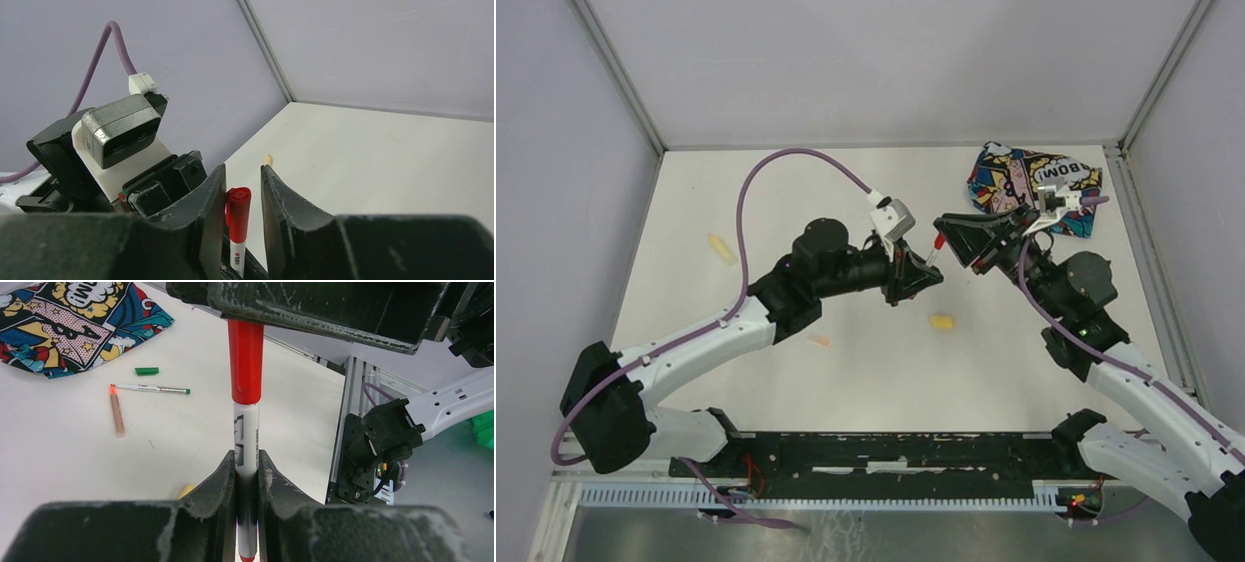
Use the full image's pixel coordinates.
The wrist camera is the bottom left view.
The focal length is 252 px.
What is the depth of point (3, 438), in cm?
35.3
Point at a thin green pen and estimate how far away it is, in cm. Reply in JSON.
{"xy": [153, 388], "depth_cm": 45.2}
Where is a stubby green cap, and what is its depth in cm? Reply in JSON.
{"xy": [147, 371], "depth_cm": 46.7}
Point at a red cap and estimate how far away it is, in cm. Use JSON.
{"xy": [245, 363], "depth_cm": 8.2}
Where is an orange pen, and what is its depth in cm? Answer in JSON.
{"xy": [117, 415], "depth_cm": 40.6}
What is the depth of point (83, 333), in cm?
44.7
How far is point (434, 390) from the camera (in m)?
0.363
